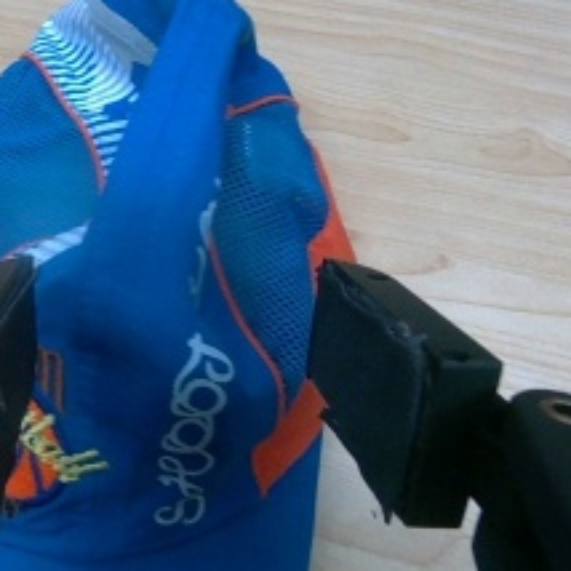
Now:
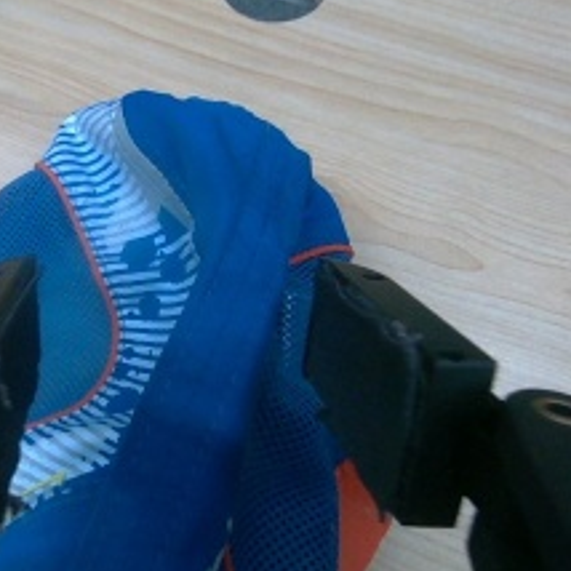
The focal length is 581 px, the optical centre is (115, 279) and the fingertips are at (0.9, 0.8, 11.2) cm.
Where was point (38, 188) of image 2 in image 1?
[23, 75]
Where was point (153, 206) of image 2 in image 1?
[126, 69]
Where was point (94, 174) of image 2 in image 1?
[72, 63]
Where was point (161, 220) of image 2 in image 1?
[133, 79]
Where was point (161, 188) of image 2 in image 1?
[134, 41]
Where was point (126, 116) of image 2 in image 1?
out of view
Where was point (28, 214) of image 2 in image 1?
[15, 96]
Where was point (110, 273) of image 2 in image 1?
[94, 124]
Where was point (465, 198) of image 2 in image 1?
[389, 91]
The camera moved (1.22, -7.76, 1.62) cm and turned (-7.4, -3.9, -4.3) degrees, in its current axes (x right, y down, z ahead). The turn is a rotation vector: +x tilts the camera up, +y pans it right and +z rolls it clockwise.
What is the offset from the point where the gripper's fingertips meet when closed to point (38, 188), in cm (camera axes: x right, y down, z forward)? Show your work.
Match in image 1: (23, 75)
Lens distortion: small
With the camera's turn undone = (23, 75) rotated by (7.4, 3.9, 4.3) degrees = (78, -17)
Disparity in y = -17 - 188 = -205 px
Pixels from centre = -17 - 279 = -296 px
Depth = (focal length · move down - pixels from centre · move ahead) / disparity = (581 · (-7.76) - (-296) · 1.62) / (-205) = (-4508.56 - (-479.52)) / (-205) = -4029.04 / (-205) = 19.7 cm
Right of the camera = (x - centre x) · depth / focal length = (38 - 115) · 19.7 / 581 = -2.6 cm
Down from the camera = (y - centre y) · depth / focal length = (188 - 279) · 19.7 / 581 = -3.1 cm
From the fingertips = (right, down, depth) - fingertips = (-2.6, -3.1, 19.7) - (0.9, 0.8, 11.2) = (-3.5, -3.9, 8.5) cm
Would closing now pinch that exact spot? no
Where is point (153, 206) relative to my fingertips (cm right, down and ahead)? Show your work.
Match in image 1: (126, 69)
Lens distortion: small
With the camera's turn undone = (126, 69) rotated by (7.4, 3.9, 4.3) degrees = (187, -19)
Disparity in y = -19 - 206 = -225 px
Pixels from centre = -19 - 279 = -298 px
Depth = (focal length · move down - pixels from centre · move ahead) / disparity = (581 · (-7.76) - (-298) · 1.62) / (-225) = (-4508.56 - (-482.76)) / (-225) = -4025.8 / (-225) = 17.9 cm
Right of the camera = (x - centre x) · depth / focal length = (153 - 115) · 17.9 / 581 = 1.2 cm
Down from the camera = (y - centre y) · depth / focal length = (206 - 279) · 17.9 / 581 = -2.2 cm
From the fingertips = (right, down, depth) - fingertips = (1.2, -2.2, 17.9) - (0.9, 0.8, 11.2) = (0.3, -3.0, 6.7) cm
Would closing now pinch that exact spot? no
